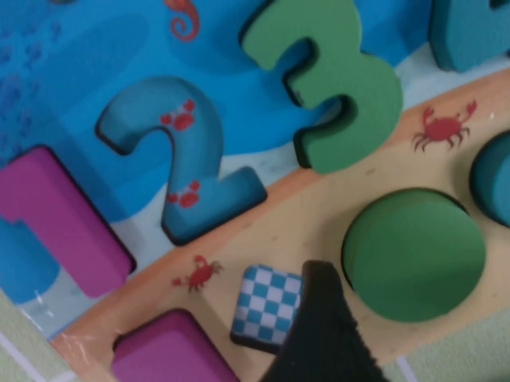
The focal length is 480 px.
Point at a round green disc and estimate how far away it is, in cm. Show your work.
Pixel: (413, 259)
Edges: (365, 303), (460, 208)
Size in pixels = √((460 − 365)² + (303 − 208)²) = 134 px
Actual size ≈ 3.2 cm
Distance = focal length × actual size / size in pixels = 480 × 3.2 / 134 = 11.5 cm
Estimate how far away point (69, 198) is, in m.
0.11
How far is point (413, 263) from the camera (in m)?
0.12
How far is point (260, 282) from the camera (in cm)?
13.0
